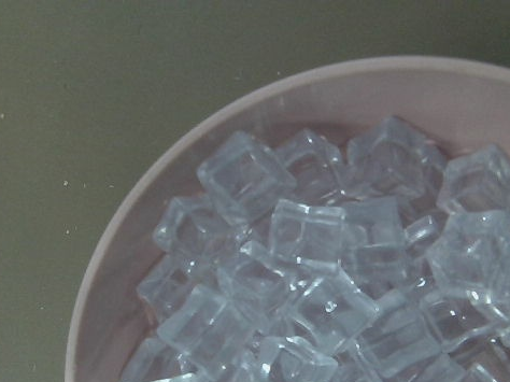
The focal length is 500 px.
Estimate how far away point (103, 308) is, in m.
0.166
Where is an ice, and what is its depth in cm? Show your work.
Location: (244, 180)
Endpoints: (216, 152), (270, 209)
Size in the image = √((270 - 216)² + (209 - 152)²) = 79 px
Actual size ≈ 2.7 cm
Distance from the camera = focal length × actual size / size in the image = 500 × 2.7 / 79 = 17.1 cm
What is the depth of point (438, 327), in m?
0.183
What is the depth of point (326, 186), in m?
0.173
